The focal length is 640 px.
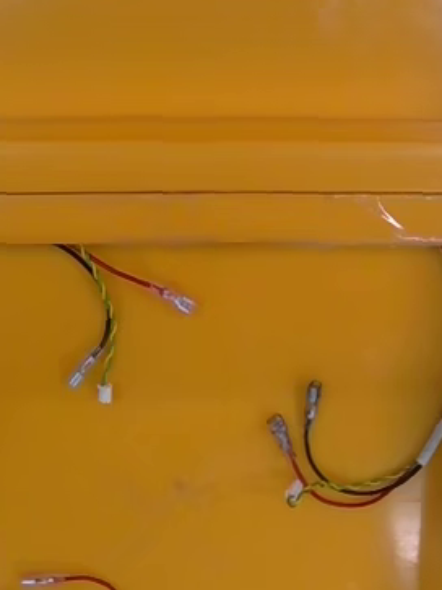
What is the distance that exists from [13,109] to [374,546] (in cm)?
26.1

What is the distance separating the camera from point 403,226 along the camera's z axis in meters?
0.206

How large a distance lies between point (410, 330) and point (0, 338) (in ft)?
0.583

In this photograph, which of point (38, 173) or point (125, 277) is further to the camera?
point (125, 277)

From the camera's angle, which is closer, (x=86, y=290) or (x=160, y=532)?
(x=86, y=290)

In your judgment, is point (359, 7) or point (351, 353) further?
point (351, 353)

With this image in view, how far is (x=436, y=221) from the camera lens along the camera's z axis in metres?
0.207

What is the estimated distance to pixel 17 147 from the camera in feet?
0.620

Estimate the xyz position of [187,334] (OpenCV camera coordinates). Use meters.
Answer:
(-0.015, 0.017, 0.277)

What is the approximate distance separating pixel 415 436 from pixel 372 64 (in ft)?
0.540

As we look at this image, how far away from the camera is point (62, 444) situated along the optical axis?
0.939ft

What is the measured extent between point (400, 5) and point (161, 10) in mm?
89

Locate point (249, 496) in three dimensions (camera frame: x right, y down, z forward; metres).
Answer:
(0.013, 0.096, 0.303)

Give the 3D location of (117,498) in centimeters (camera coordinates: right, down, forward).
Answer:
(-4.9, 9.6, 29.7)

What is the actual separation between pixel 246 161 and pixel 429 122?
10.2 centimetres

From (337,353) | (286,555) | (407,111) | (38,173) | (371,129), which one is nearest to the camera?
(38,173)

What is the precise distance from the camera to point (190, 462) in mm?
295

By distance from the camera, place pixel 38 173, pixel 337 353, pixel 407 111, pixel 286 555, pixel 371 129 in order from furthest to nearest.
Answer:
pixel 286 555 > pixel 337 353 > pixel 407 111 > pixel 371 129 > pixel 38 173

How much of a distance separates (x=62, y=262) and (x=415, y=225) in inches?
5.45

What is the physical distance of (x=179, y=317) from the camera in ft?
0.899

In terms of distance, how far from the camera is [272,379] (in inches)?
11.27

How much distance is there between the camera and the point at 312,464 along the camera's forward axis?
0.299m

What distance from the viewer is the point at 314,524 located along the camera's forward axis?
0.311 meters
